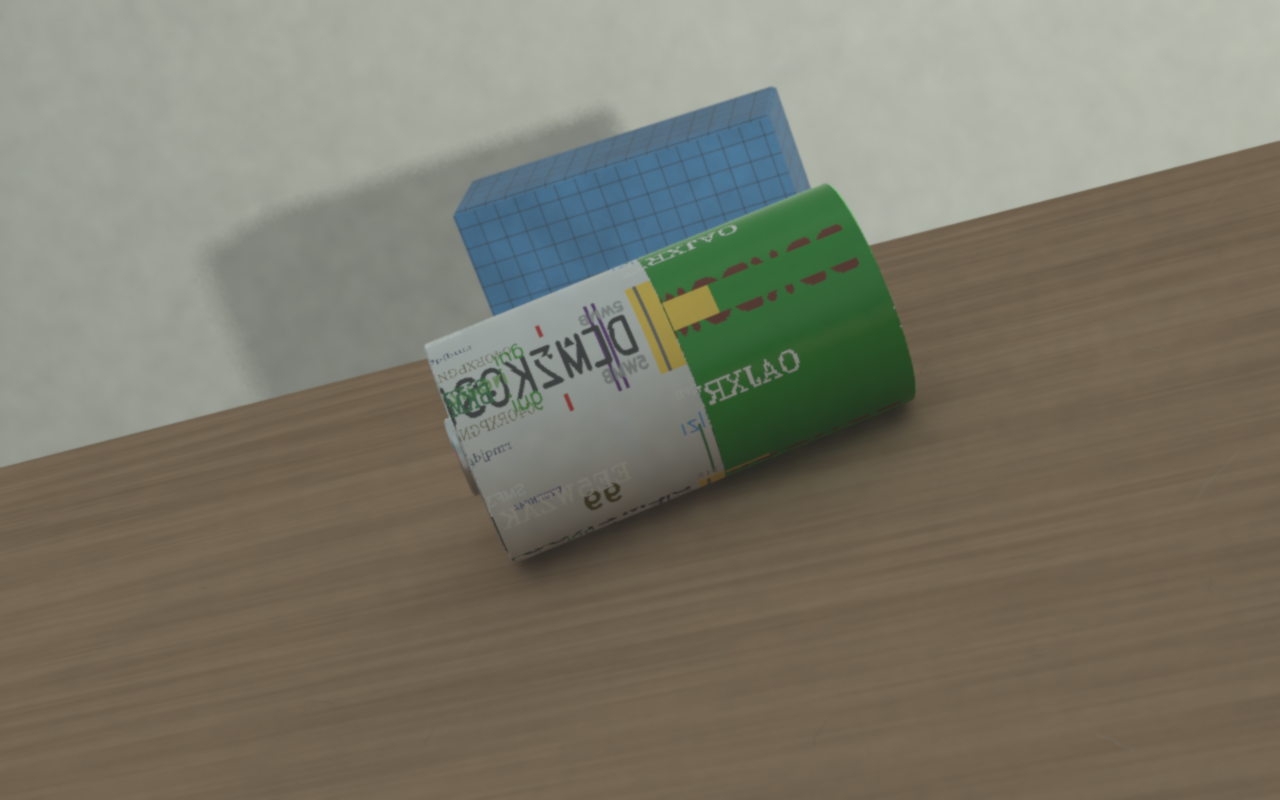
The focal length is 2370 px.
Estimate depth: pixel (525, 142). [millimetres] 3137 millimetres.
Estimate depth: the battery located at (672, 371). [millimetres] 316 millimetres.
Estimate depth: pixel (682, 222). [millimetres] 2336 millimetres.
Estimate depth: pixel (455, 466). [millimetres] 377 millimetres.
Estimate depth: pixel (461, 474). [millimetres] 373 millimetres.
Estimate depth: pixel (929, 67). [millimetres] 2955 millimetres.
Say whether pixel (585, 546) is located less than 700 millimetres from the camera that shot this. Yes.
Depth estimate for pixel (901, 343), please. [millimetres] 319 millimetres.
